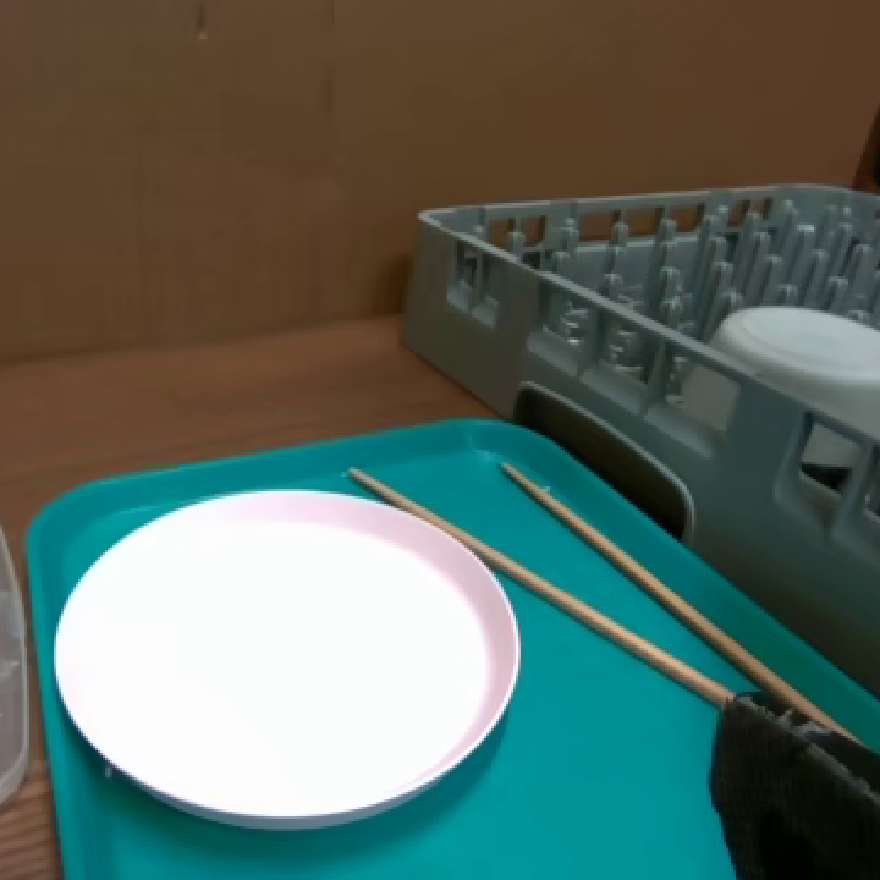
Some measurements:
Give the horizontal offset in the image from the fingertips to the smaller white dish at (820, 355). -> 10.0 inches to the right
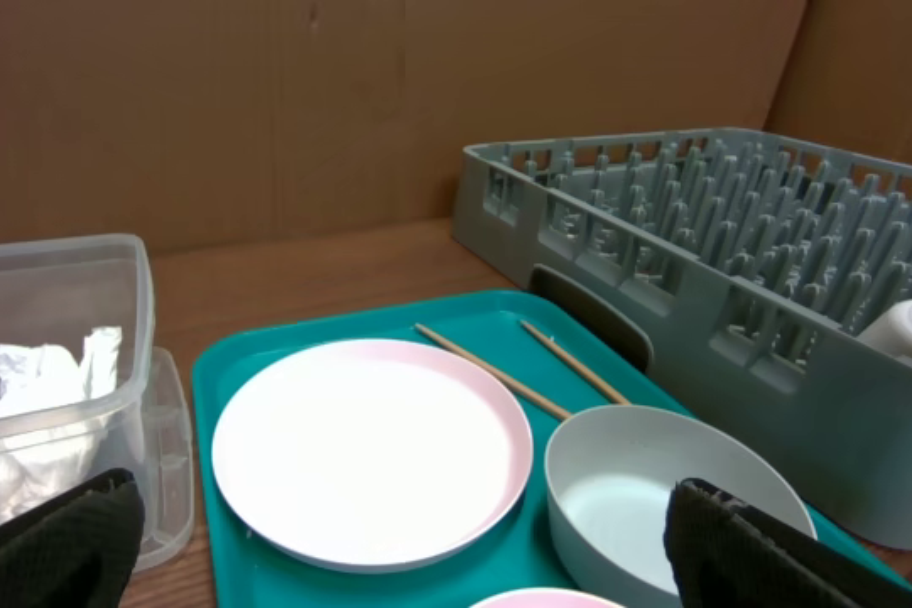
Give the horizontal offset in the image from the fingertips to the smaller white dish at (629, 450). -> 5.1 inches to the right
